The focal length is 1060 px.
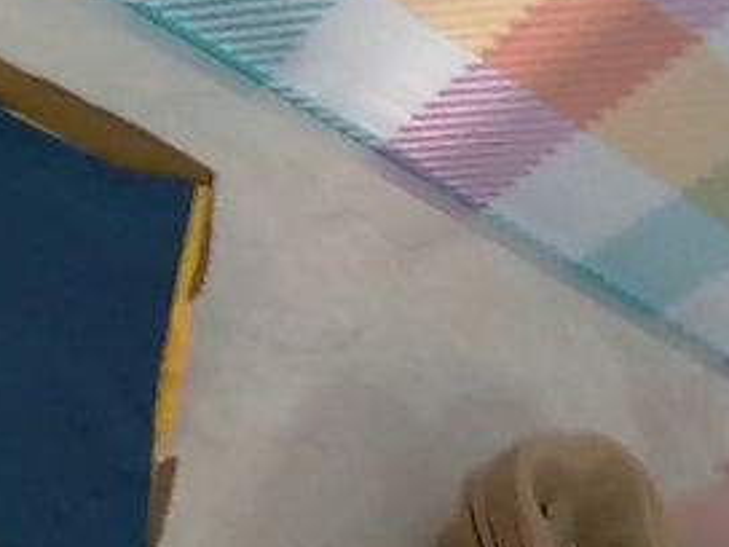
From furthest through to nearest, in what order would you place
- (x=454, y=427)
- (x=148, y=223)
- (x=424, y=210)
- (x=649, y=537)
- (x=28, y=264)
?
1. (x=424, y=210)
2. (x=454, y=427)
3. (x=649, y=537)
4. (x=148, y=223)
5. (x=28, y=264)

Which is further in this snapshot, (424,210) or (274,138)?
(424,210)

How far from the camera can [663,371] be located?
29.66 inches

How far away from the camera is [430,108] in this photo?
667mm

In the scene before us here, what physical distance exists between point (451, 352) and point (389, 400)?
6.6 centimetres

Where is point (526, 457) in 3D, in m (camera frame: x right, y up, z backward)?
(0.075, -0.086, -0.488)

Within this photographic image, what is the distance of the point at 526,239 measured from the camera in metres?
0.74

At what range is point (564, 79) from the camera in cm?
64.4

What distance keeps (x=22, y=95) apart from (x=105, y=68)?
11.0cm

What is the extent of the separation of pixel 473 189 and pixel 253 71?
6.63 inches

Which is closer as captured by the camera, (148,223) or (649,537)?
(148,223)

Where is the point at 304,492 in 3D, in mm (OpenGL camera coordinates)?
(-29, -107, -505)

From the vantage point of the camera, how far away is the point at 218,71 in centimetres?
62.6

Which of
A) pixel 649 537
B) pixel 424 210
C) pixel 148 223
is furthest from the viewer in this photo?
pixel 424 210

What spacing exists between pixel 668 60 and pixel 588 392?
20.8 cm

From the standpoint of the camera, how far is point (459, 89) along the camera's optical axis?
2.143 feet

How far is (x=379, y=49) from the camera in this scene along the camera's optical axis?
63.4cm

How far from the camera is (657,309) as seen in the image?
806mm

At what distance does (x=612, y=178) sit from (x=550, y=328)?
106mm

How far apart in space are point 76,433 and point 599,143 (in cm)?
40.6

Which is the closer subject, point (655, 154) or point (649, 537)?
point (649, 537)

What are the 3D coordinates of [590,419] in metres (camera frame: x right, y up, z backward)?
(0.144, -0.094, -0.675)

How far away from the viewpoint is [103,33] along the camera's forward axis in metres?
0.57
